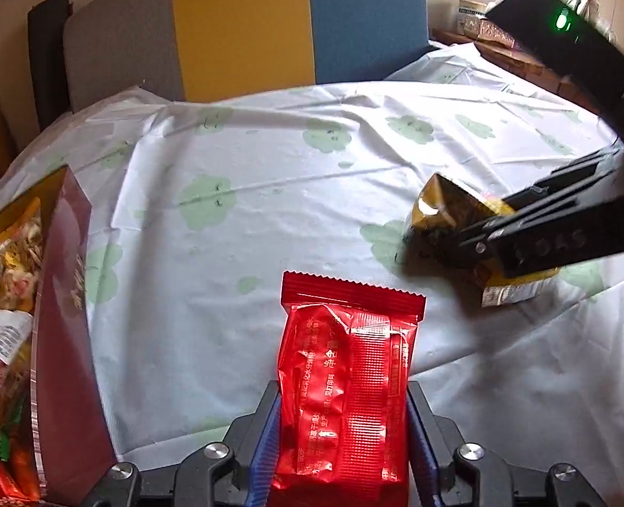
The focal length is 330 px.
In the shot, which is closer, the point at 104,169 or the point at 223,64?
the point at 104,169

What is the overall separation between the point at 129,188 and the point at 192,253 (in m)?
0.13

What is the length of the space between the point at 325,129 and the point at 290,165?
8.1 cm

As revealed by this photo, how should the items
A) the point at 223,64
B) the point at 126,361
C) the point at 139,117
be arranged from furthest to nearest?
the point at 223,64
the point at 139,117
the point at 126,361

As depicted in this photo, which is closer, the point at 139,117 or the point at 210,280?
the point at 210,280

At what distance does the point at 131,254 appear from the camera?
0.20m

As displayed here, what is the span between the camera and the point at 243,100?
399mm

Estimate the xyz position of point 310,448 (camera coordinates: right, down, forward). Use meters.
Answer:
(-0.002, 0.060, 0.089)

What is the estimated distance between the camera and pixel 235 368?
0.14m

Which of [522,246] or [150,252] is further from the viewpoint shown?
[150,252]

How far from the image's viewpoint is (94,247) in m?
0.21

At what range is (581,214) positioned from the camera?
7.9cm

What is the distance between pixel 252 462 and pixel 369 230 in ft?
0.52

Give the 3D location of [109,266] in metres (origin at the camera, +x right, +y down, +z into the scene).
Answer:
(-0.142, 0.004, 0.198)

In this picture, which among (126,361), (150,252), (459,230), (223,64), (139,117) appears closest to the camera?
(126,361)

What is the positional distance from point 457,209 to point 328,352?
0.12 meters

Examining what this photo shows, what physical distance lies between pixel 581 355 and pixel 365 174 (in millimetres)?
199

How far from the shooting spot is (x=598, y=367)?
0.12 m

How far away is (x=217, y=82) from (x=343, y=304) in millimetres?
915

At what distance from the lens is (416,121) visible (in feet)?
1.08

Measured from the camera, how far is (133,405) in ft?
0.42

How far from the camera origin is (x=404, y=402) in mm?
97

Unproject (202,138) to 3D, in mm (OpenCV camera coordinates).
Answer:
(-116, -124, 319)
